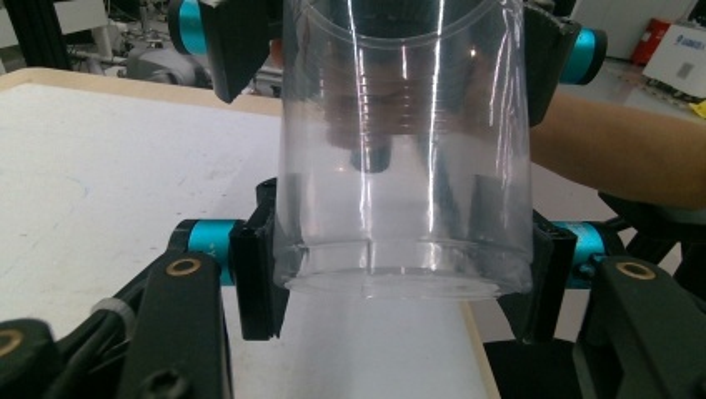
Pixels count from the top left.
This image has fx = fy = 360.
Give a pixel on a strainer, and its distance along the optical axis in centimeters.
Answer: strainer not visible
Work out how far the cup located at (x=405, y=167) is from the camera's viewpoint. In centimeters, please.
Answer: 8 centimeters
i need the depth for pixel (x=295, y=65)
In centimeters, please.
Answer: 9 centimeters
